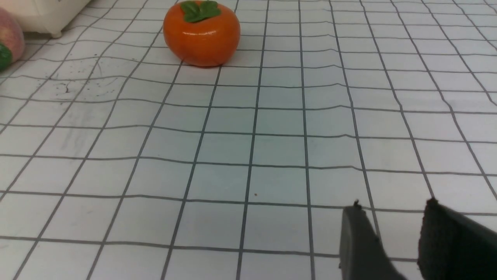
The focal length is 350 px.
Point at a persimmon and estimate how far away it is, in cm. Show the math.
Location: (200, 21)
Opposite edges: (164, 33), (239, 33)
Size in pixels = 239 - 164 = 75 px
True size: about 8.3 cm
Distance = focal length * true size / size in pixels = 350 * 8.3 / 75 = 38.7 cm
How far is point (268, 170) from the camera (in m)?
0.295
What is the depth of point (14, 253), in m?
0.242
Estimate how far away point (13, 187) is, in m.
0.285
